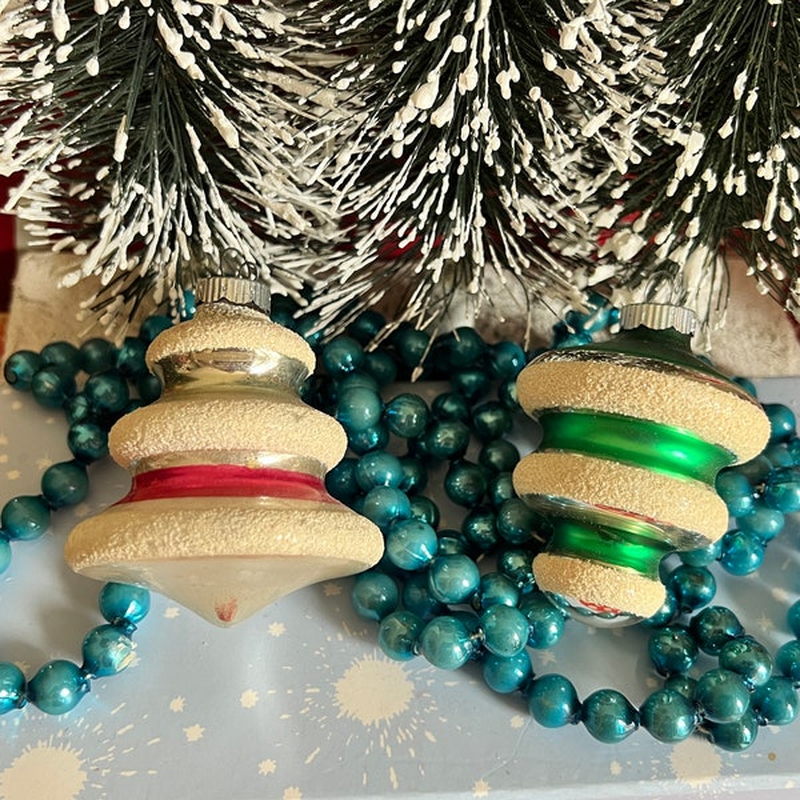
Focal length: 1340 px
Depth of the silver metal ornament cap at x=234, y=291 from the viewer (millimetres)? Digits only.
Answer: 280
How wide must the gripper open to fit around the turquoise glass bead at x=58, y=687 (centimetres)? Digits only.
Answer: 1.1
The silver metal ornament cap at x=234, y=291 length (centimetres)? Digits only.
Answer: 1.5
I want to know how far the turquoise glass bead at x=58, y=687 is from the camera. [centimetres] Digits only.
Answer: 28.7
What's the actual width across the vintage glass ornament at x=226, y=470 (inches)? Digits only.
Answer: 2.6
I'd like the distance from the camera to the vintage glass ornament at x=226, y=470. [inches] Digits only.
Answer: 10.2
